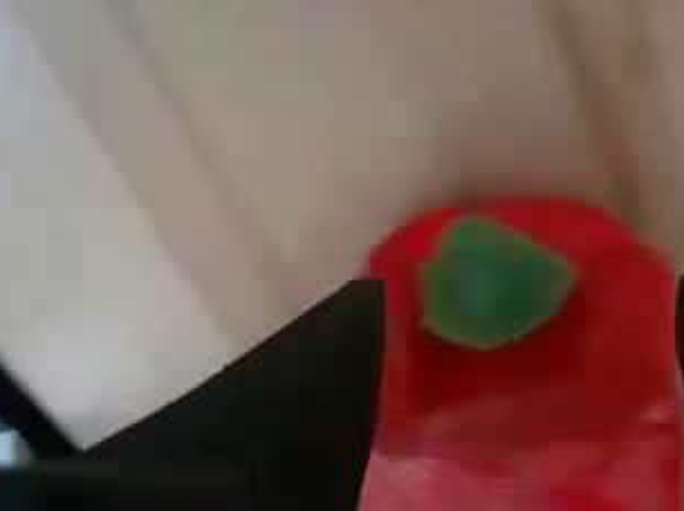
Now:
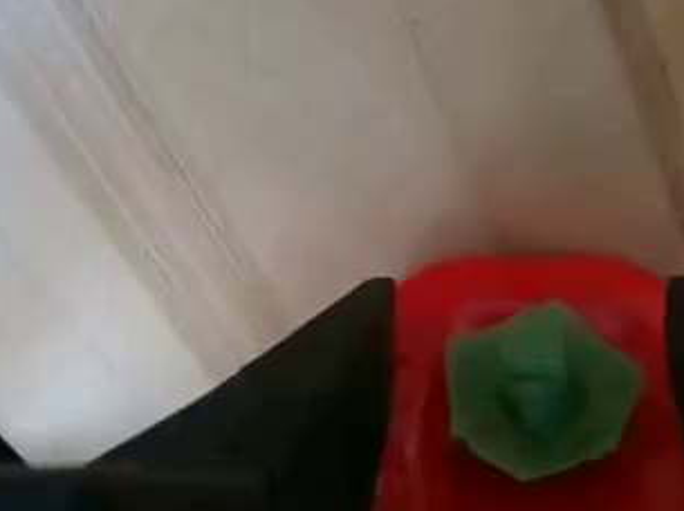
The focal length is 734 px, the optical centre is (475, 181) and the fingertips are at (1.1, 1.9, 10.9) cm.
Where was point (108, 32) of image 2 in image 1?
[155, 47]
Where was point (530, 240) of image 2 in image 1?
[494, 192]
